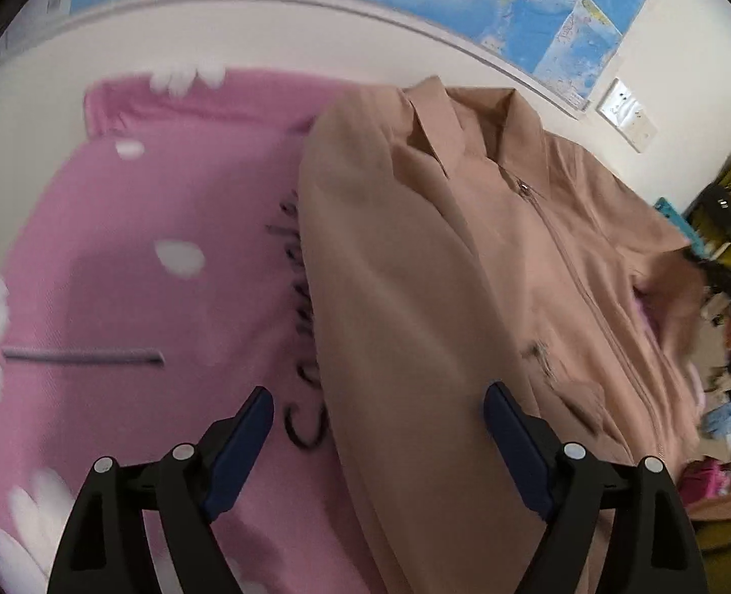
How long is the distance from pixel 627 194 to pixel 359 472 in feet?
1.56

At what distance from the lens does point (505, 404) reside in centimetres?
8.8

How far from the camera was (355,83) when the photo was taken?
30.8 cm

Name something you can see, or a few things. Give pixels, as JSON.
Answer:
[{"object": "beige-pink jacket", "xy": [478, 262]}, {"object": "pink sheet", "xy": [124, 262]}]

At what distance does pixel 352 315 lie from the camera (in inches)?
4.70

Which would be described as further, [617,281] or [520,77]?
[520,77]

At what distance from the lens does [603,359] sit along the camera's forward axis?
0.594ft

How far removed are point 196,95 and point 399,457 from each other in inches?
13.83

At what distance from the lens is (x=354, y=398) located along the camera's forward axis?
0.10 meters

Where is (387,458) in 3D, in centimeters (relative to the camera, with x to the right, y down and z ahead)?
(0.7, 5.4, 9.4)

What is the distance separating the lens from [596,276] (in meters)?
0.25

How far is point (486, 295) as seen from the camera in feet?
0.40

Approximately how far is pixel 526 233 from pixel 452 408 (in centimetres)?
19.9

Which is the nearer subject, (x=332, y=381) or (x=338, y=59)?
(x=332, y=381)

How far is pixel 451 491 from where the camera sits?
0.09 metres

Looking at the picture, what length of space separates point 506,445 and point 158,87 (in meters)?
0.40

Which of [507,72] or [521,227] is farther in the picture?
[507,72]

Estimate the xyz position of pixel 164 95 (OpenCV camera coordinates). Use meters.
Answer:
(-0.207, -0.207, 0.219)
